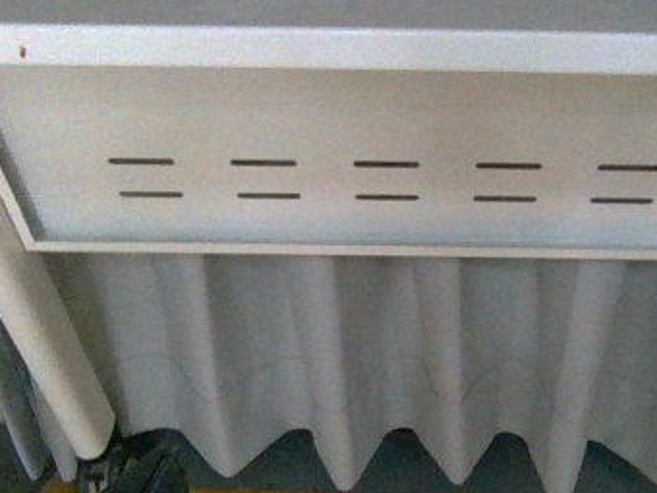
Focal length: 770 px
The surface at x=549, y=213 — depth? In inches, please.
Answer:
23.0in
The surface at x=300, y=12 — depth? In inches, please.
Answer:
15.6in
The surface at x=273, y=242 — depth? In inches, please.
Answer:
23.9in
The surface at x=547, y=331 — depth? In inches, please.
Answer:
26.4in
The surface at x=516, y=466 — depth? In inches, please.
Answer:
31.4in
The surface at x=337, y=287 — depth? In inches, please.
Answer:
26.4in
